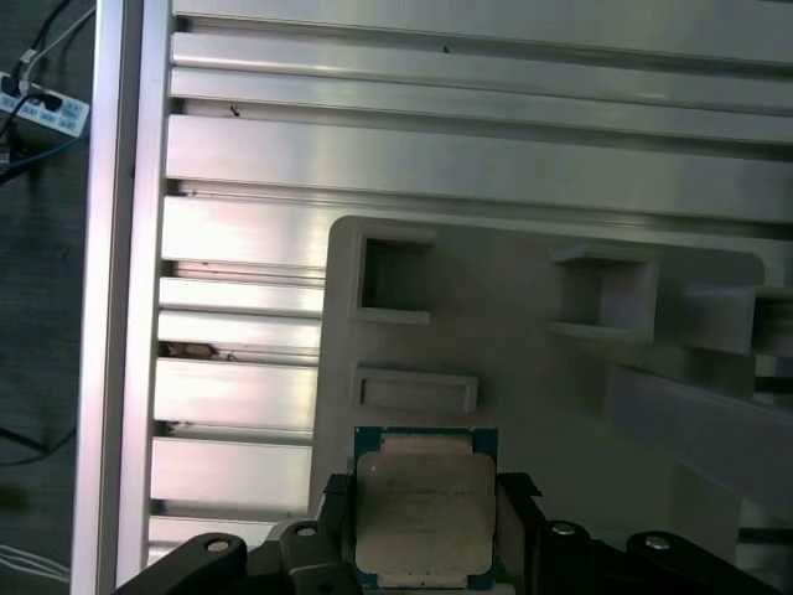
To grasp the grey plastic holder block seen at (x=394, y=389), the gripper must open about 1.7 centimeters.
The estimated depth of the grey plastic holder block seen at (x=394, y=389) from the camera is 22.6 centimeters.
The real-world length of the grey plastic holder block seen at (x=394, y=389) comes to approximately 5.6 centimeters.
